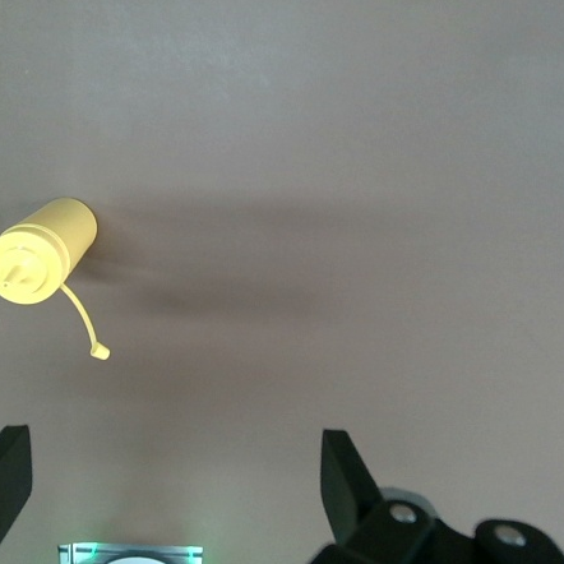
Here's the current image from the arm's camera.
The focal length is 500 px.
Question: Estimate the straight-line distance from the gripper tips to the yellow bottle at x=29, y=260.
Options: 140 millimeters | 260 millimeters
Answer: 260 millimeters

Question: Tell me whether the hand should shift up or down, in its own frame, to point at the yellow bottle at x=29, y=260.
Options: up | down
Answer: up

